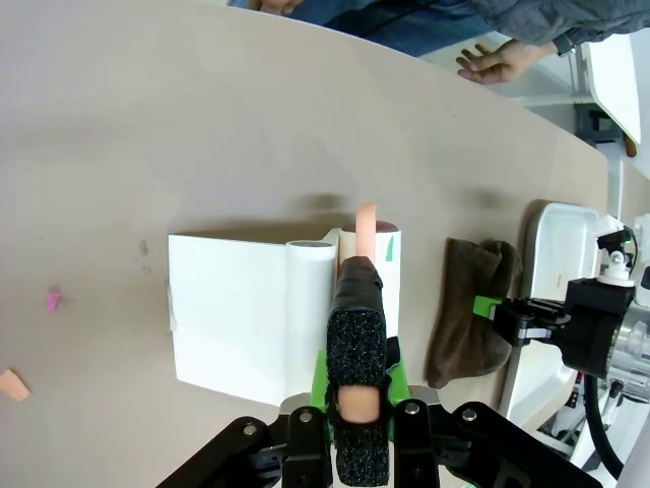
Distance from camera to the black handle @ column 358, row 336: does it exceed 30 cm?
no
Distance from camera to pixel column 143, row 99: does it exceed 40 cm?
no
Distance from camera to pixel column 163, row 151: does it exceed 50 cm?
no
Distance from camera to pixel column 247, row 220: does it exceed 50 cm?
no
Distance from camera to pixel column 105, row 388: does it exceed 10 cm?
yes
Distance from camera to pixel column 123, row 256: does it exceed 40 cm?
no
